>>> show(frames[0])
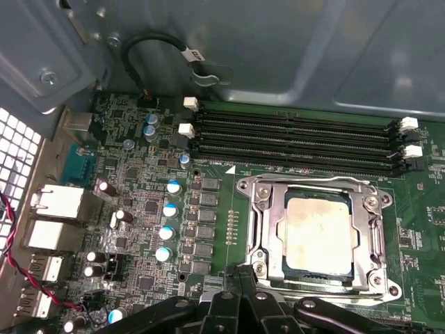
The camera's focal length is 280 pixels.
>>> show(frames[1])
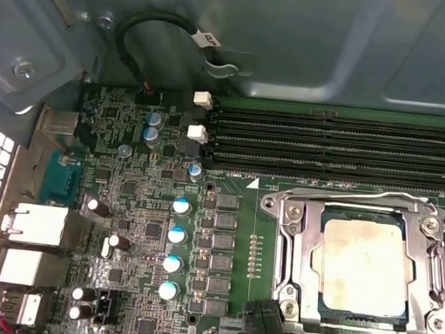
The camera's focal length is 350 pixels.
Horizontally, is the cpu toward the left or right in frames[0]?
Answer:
right
